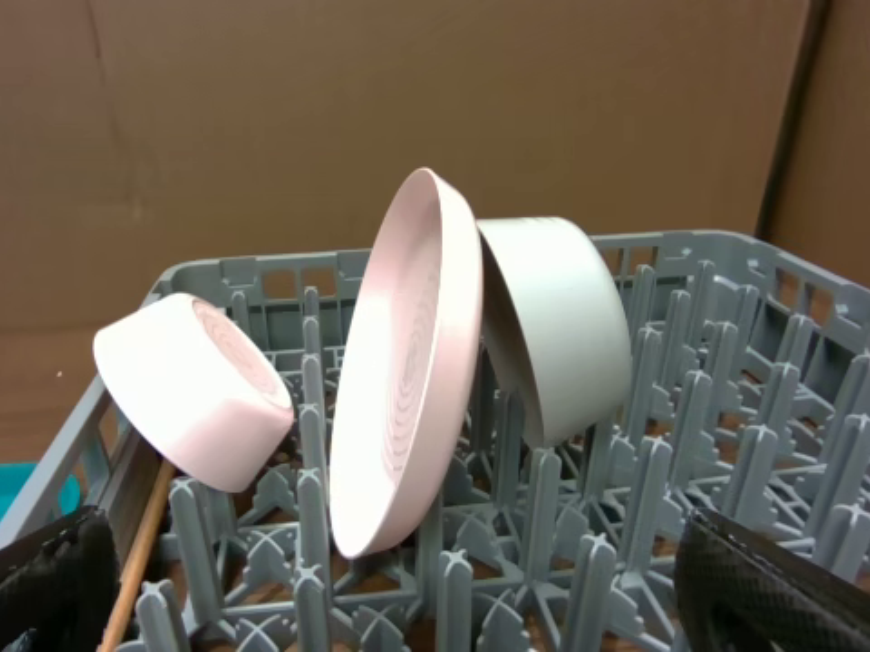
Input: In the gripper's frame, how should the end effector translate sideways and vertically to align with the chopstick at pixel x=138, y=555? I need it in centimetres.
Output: It's 13.0 centimetres to the left and 15.8 centimetres down.
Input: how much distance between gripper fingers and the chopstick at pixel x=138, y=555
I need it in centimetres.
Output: Estimated at 25.2 centimetres.
